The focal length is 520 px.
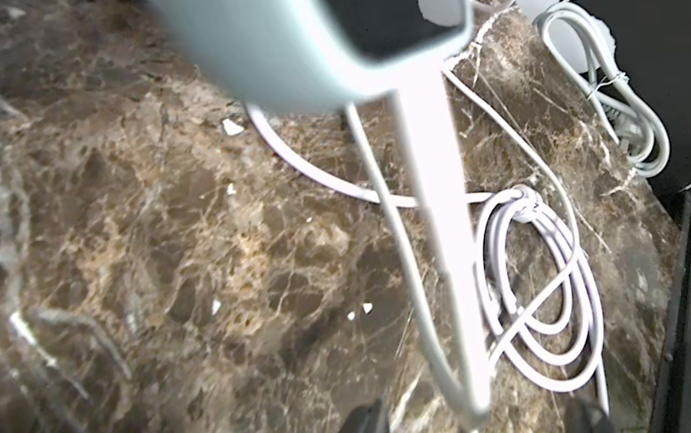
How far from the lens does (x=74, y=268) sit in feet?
0.53

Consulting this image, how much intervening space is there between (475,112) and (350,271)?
0.476 ft

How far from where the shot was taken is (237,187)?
0.20m

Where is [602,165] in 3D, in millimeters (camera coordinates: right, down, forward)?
(201, -35, 376)

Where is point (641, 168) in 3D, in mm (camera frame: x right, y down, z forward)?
(271, -39, 433)

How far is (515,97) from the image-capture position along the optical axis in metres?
0.34

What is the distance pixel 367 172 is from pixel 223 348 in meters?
0.09

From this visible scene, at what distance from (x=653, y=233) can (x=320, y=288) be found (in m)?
0.31

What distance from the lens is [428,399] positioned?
0.20 m

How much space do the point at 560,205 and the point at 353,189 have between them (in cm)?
15.8

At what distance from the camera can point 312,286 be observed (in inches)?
7.67

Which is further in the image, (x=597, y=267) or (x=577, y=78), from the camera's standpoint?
(x=577, y=78)

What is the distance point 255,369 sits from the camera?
0.570 feet

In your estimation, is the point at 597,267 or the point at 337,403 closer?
the point at 337,403

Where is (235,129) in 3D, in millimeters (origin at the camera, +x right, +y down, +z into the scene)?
(-38, -31, 204)

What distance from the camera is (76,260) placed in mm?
162

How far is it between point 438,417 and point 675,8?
0.42m

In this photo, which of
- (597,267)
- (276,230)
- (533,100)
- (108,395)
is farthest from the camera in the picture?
(533,100)

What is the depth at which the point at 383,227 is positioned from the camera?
0.22m

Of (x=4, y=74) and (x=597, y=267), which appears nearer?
(x=4, y=74)

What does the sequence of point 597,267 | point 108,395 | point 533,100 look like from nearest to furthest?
point 108,395
point 597,267
point 533,100

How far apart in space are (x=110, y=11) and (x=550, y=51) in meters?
0.35

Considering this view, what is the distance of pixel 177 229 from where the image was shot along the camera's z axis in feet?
0.59
